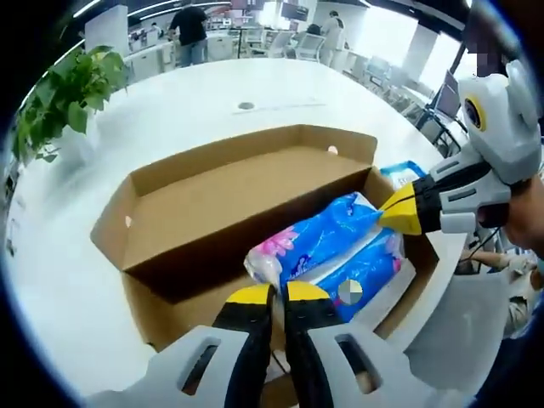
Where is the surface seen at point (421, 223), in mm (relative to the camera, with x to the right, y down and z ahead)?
(110, 16, 106)

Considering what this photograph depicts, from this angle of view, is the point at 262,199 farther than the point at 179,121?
No

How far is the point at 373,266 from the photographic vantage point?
0.117 m

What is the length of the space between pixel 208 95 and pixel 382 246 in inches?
21.14

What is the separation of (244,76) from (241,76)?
1.3 cm

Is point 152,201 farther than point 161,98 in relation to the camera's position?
No

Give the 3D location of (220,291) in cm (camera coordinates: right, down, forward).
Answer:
(-6.7, 10.2, 18.0)

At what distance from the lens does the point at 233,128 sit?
0.342m

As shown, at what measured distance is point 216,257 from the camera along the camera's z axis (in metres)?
0.159

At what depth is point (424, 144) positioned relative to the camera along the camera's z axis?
19.54 inches

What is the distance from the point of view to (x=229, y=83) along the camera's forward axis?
483 millimetres

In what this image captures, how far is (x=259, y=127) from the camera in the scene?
13.95 inches

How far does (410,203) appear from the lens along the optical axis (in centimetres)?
11.9

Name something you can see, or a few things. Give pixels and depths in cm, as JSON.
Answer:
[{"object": "white round bench", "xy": [170, 102], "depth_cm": 39.2}]

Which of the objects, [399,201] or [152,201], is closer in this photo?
[399,201]

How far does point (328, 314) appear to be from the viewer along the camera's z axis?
65 mm

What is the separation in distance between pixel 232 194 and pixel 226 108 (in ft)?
1.035

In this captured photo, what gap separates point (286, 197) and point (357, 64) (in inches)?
195.99
